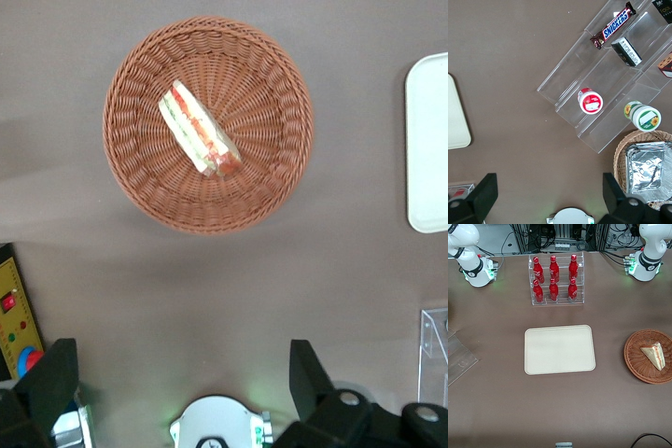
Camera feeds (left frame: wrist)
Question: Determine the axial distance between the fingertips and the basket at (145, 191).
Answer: The basket at (145, 191) is 40.5 cm ahead.

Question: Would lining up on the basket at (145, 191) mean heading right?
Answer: no

